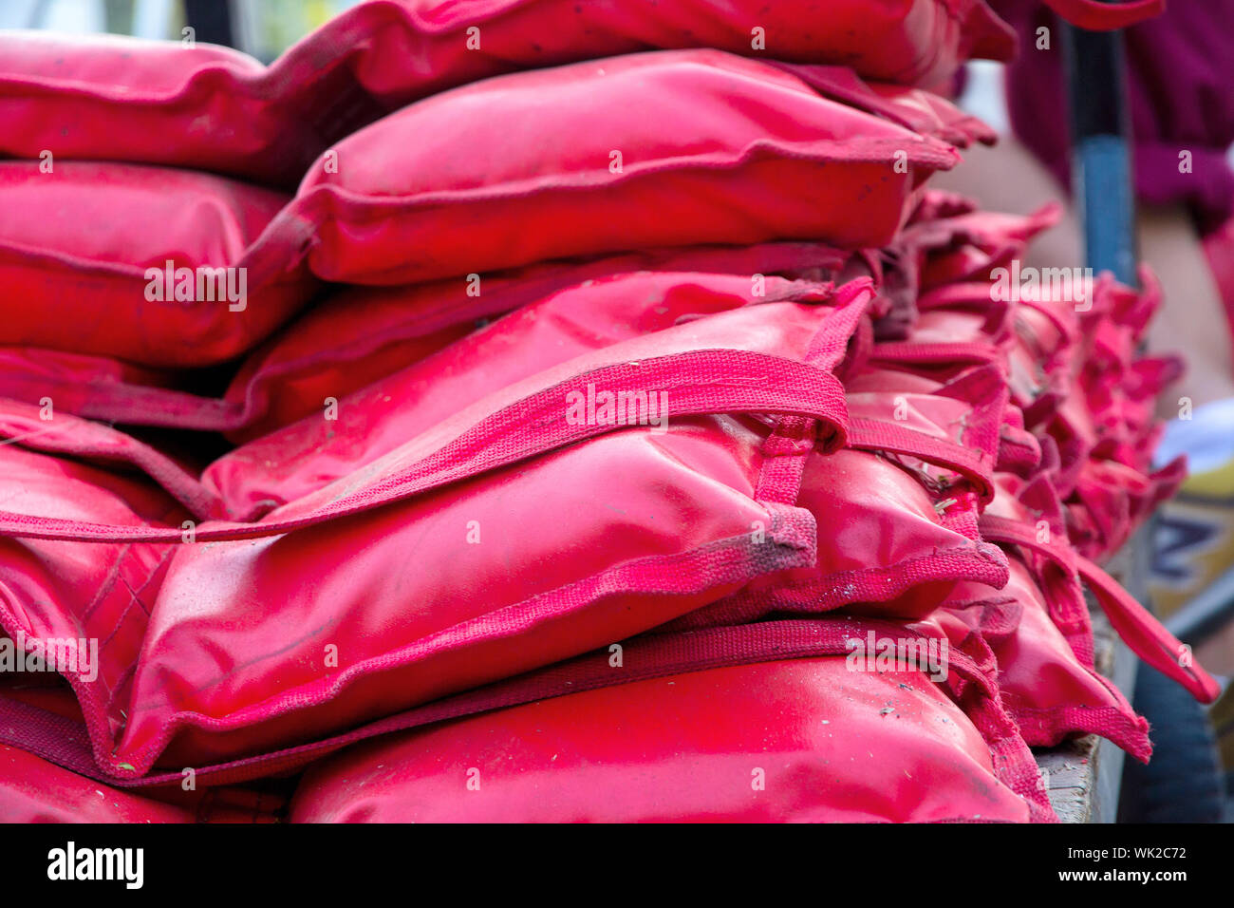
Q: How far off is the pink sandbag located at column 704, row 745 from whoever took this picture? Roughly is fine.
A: Approximately 0.70 m.
